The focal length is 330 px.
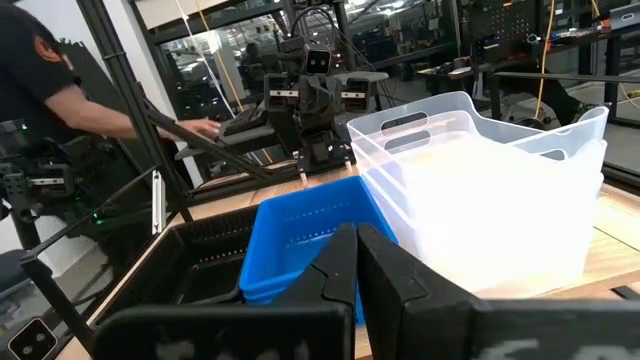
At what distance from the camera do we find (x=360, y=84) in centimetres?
58.8

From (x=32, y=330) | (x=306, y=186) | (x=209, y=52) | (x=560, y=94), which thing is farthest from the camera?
(x=209, y=52)

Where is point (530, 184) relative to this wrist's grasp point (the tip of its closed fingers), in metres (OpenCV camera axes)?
(0.134, -0.016, 0.120)

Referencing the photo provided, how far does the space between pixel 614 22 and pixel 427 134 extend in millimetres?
2433

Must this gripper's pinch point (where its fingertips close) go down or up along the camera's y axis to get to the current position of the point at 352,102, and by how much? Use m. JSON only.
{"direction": "up", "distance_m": 0.164}

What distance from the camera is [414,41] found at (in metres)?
3.325

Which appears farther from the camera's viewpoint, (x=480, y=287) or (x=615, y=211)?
(x=615, y=211)

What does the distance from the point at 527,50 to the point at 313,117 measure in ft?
7.247

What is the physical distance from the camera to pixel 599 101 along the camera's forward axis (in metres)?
2.976

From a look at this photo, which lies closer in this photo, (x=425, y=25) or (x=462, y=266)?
(x=462, y=266)

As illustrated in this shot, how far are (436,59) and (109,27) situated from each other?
10.806ft

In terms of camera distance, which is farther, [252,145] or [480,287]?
[252,145]

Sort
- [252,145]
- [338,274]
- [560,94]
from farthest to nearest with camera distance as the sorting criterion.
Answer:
[560,94]
[252,145]
[338,274]

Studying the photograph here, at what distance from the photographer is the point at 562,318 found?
34mm

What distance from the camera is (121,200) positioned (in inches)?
32.78

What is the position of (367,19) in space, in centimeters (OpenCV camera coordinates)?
(41.6, -165.4, 330.2)

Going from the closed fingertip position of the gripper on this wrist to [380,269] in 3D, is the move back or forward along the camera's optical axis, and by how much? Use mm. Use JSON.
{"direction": "back", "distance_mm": 36}

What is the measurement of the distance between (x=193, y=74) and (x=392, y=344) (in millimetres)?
4007

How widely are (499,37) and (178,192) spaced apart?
2.363 metres

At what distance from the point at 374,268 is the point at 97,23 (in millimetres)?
756

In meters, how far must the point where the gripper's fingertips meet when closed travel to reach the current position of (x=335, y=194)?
0.276

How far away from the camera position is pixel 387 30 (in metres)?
3.316

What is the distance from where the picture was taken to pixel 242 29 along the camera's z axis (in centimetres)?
353.3

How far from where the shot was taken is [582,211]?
0.772 ft

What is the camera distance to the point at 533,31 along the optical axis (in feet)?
7.210

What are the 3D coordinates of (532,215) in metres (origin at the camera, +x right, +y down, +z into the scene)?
(0.151, 0.025, 0.237)

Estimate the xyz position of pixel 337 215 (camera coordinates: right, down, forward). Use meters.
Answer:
(0.013, 0.041, 0.391)
